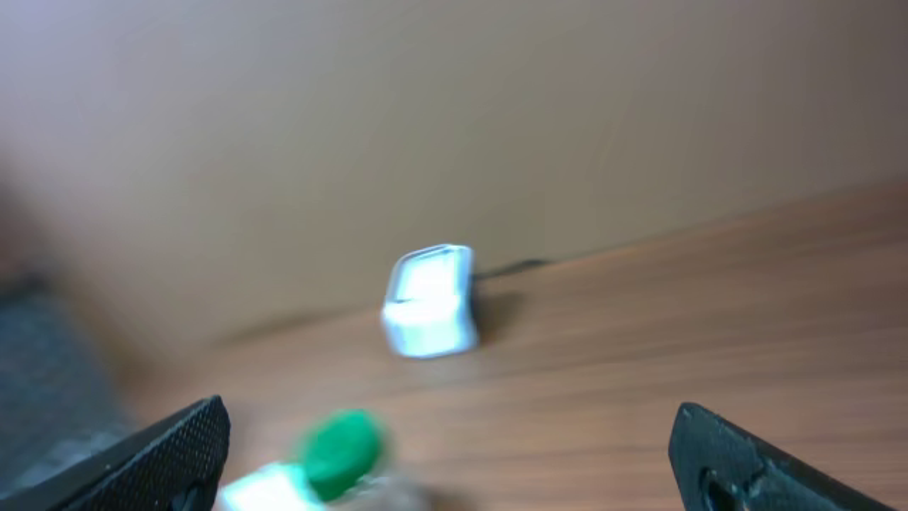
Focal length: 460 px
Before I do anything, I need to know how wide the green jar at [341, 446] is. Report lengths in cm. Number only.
5.7
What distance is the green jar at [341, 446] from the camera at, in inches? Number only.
12.2
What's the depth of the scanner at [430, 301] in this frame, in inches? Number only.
20.8
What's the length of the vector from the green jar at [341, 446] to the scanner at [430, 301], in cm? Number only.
23.6
